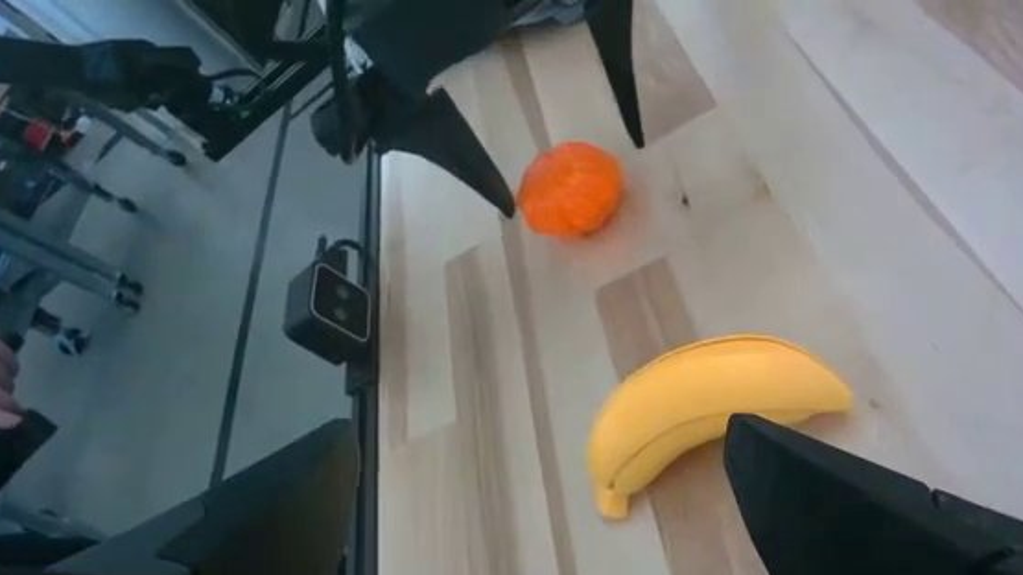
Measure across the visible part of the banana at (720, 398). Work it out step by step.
Physical size: about 8.6 cm
Endpoints: (588, 462), (809, 356)
Size in the image = sqrt((809 - 588)^2 + (462 - 356)^2) = 245 px
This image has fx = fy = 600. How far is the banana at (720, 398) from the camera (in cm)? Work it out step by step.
Depth = focal length * physical size / size in the image = 600 * 8.6 / 245 = 21.1 cm
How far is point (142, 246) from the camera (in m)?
3.651
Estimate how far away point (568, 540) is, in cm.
24.1
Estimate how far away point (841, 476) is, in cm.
7.7
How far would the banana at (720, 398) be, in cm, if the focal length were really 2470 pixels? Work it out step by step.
Depth = focal length * physical size / size in the image = 2470 * 8.6 / 245 = 86.7 cm
